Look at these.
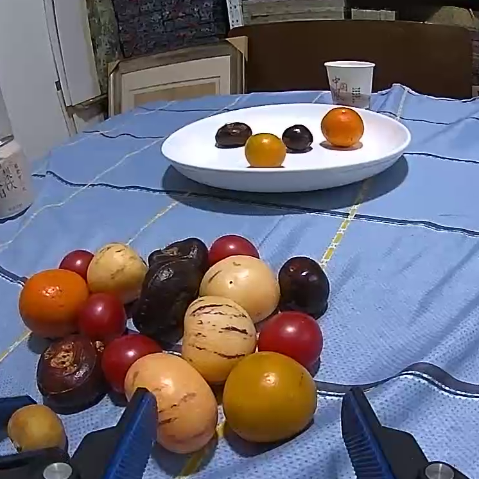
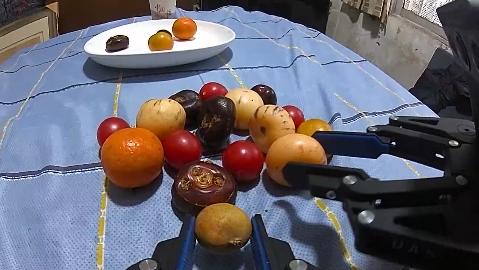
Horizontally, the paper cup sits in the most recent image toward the left.
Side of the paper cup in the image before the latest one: right.
